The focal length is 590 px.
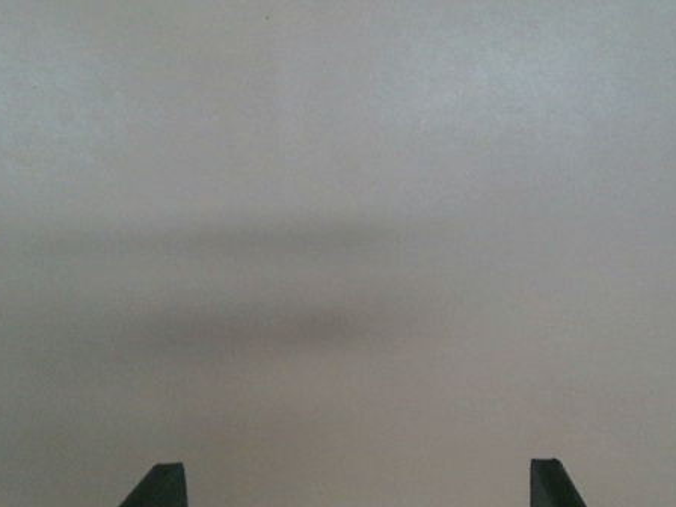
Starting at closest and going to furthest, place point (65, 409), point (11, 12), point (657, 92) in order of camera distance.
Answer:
point (657, 92)
point (11, 12)
point (65, 409)

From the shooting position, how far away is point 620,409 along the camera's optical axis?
614mm

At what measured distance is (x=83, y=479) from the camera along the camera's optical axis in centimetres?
70.8

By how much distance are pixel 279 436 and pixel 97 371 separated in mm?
216

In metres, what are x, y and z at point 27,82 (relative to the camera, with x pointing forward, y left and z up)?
(0.623, 0.313, 0.174)

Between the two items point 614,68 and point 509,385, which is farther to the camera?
point 509,385

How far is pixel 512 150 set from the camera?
1.888ft

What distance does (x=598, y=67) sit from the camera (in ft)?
1.80

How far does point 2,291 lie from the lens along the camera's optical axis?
67.3 cm

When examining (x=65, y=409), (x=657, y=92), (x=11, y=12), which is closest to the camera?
(x=657, y=92)

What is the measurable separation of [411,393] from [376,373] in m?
0.04

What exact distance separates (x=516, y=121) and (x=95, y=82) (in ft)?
1.40

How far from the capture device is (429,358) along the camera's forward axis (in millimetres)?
630

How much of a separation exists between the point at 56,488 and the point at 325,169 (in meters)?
0.49

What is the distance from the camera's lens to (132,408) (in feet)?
2.24

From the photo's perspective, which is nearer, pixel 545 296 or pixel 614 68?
pixel 614 68

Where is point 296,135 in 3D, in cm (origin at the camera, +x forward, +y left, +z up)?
(60.0, 4.1, 12.0)

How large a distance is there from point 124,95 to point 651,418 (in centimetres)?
65.7

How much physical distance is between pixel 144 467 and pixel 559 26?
65.6cm

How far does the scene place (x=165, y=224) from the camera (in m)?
0.64

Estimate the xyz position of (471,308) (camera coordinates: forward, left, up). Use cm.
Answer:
(61.3, -14.3, -5.9)

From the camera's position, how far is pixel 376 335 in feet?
2.08

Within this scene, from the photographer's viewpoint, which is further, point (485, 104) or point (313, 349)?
point (313, 349)
